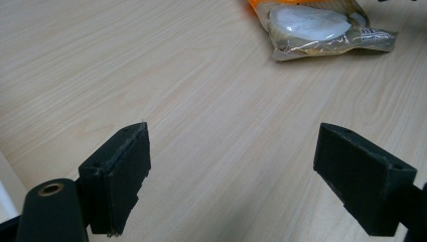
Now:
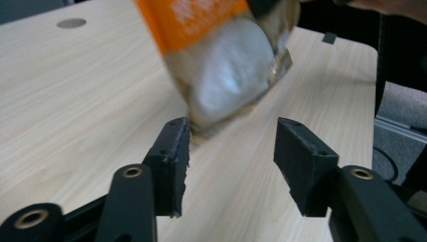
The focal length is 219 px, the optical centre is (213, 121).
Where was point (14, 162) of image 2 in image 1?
[58, 110]
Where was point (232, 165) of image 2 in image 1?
[287, 134]
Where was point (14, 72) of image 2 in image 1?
[55, 18]
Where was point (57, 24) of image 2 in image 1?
out of view
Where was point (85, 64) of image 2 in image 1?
[124, 12]
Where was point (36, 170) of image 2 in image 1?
[79, 120]
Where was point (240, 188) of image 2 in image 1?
[297, 160]
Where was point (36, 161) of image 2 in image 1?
[79, 111]
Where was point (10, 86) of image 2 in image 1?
[52, 32]
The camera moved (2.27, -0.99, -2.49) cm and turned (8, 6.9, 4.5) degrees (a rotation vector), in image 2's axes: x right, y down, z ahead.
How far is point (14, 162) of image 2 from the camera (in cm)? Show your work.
In image 1: (58, 110)
Lens distortion: small
Without the rotation = (58, 110) rotated by (-8, -6.9, -4.5) degrees = (14, 156)
Disparity in y = 156 - 162 = -6 px, too small to triangulate
Depth by eye: about 19.5 cm
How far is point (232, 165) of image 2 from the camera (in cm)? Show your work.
In image 1: (287, 134)
Lens distortion: small
Without the rotation = (287, 134) rotated by (-8, -6.9, -4.5) degrees = (262, 159)
Disparity in x = 262 - 232 = 30 px
Pixels from centre = 262 - 213 = 49 px
Depth = (focal length * move right - pixels from centre * move ahead) / disparity = (219 * 2.27 - 49 * (-2.49)) / 30 = (497.13 - (-122.01)) / 30 = 619.14 / 30 = 20.6 cm
